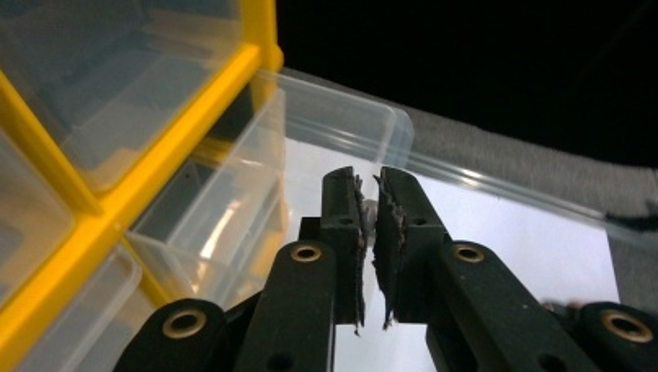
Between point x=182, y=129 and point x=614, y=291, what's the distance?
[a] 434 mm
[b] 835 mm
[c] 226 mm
a
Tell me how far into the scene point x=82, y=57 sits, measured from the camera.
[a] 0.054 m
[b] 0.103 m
b
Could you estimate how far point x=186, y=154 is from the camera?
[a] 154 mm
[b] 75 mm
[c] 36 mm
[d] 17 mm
a
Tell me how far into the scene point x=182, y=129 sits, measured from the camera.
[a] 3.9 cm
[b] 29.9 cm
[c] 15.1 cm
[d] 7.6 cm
c
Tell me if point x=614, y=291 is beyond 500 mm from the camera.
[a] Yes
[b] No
b
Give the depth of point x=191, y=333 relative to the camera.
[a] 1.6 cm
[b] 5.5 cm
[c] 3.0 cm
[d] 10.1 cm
b
